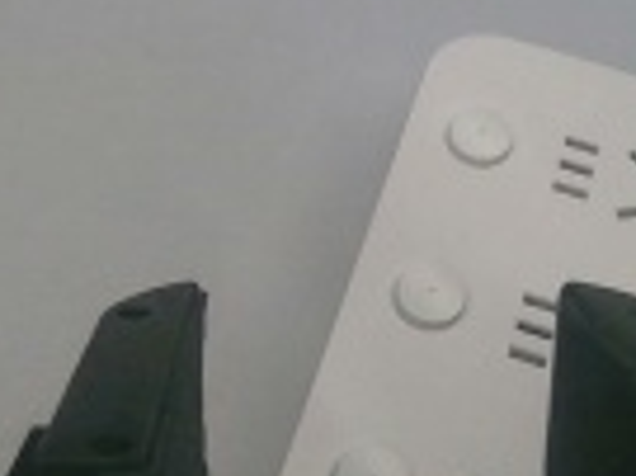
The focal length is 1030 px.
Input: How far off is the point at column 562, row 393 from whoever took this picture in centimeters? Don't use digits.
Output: Ten centimetres
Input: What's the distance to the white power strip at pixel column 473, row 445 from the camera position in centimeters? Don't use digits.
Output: Twenty centimetres
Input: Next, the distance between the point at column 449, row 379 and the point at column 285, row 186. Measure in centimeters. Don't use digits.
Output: Eight centimetres
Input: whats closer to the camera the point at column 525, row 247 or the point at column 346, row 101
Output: The point at column 525, row 247
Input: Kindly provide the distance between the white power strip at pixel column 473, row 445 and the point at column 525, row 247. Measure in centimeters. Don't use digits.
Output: Five centimetres
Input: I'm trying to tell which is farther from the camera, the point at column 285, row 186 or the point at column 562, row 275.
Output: The point at column 285, row 186
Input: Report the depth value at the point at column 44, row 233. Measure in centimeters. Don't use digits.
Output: Twenty-five centimetres
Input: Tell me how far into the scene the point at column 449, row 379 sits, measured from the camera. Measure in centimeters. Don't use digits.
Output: Twenty centimetres
